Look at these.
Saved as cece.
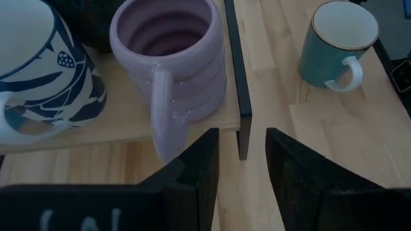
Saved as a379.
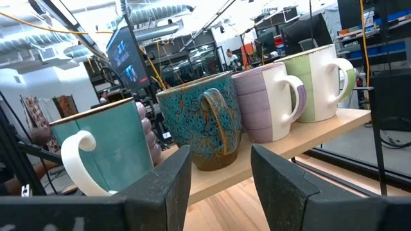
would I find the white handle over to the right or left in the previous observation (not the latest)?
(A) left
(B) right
(B) right
